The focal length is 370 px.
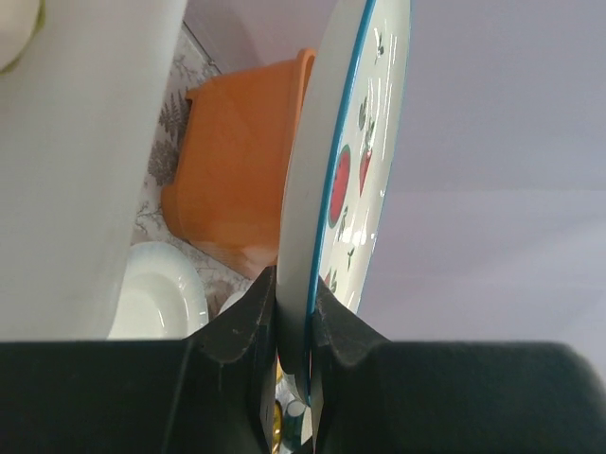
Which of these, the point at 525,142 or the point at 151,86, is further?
the point at 525,142

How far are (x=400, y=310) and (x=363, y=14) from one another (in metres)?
0.959

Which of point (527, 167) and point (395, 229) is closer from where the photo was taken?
point (527, 167)

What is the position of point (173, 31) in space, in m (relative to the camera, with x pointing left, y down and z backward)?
(0.085, -0.138, -0.255)

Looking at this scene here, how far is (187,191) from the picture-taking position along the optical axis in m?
0.422

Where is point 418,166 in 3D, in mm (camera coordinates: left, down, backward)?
(-293, -152, -887)

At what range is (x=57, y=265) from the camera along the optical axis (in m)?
0.197

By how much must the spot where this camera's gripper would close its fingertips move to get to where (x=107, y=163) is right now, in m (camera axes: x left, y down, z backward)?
(0.108, -0.057, -0.065)

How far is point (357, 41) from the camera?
0.093 m

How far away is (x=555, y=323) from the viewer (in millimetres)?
872

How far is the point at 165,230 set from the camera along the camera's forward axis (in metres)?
0.448

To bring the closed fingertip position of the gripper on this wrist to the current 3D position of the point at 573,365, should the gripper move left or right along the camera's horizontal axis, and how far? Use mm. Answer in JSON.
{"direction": "right", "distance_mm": 26}

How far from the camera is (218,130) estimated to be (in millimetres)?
432

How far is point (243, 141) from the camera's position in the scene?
411 millimetres

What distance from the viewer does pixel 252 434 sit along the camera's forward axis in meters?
0.071

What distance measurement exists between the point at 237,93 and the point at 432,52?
0.932ft

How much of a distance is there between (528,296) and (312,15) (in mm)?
826

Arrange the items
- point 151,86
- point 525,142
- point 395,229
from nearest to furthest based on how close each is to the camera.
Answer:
point 151,86
point 525,142
point 395,229

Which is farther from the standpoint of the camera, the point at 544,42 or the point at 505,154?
the point at 505,154

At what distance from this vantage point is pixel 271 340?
0.323ft

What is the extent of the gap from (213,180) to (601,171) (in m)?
0.864

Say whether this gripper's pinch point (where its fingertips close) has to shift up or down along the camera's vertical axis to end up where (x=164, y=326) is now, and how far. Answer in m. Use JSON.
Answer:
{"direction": "down", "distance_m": 0.093}

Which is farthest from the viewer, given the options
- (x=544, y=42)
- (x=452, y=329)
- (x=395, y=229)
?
(x=395, y=229)

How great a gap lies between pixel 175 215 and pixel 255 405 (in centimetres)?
39.6

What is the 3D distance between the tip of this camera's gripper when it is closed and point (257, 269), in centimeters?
39.5

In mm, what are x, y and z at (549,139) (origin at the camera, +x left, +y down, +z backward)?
(-487, -175, -704)

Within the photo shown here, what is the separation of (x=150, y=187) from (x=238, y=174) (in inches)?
4.20
